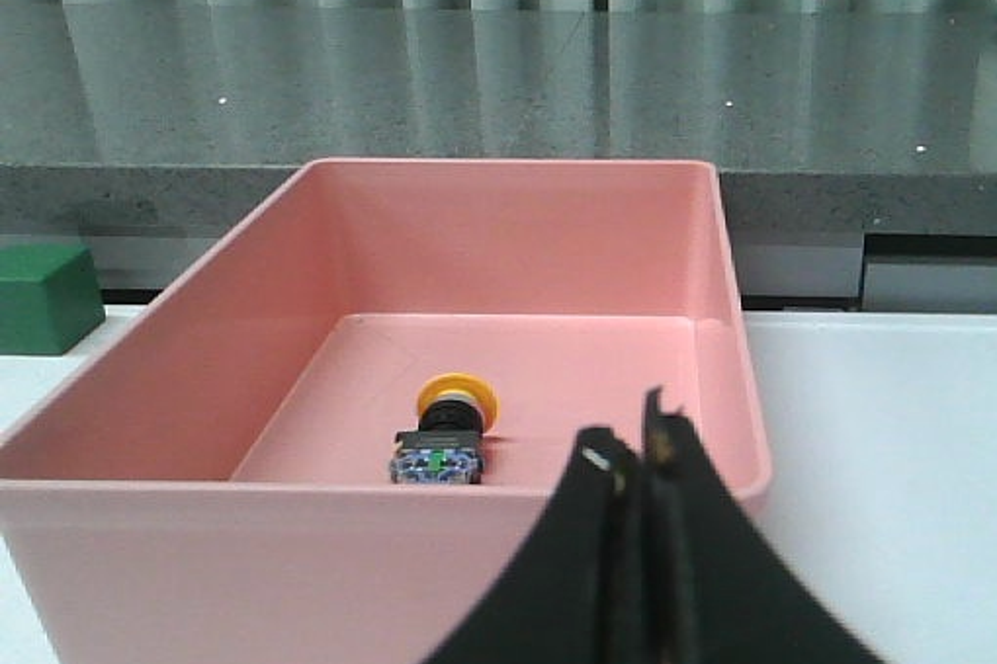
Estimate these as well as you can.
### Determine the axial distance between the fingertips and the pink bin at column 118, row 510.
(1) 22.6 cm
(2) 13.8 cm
2

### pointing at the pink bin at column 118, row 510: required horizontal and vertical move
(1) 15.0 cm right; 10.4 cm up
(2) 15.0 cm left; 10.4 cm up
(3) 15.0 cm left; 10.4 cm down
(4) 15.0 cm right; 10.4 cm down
3

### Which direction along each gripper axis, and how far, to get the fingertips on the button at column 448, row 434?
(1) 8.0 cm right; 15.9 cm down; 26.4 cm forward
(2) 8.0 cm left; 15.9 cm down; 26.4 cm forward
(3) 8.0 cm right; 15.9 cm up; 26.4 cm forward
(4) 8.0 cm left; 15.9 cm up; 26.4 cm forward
2

